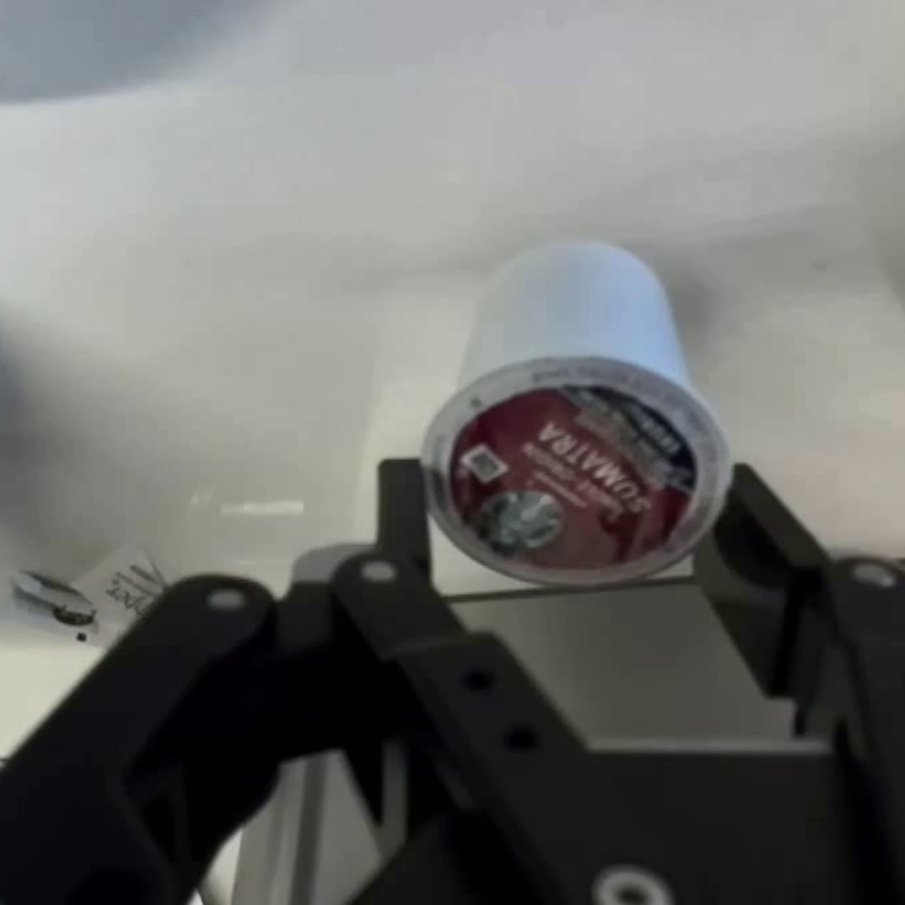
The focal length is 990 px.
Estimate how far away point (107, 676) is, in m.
0.10
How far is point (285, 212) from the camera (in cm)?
20.3
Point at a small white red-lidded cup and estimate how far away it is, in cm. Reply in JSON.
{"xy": [573, 448], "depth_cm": 15.1}
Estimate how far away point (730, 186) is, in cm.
19.3
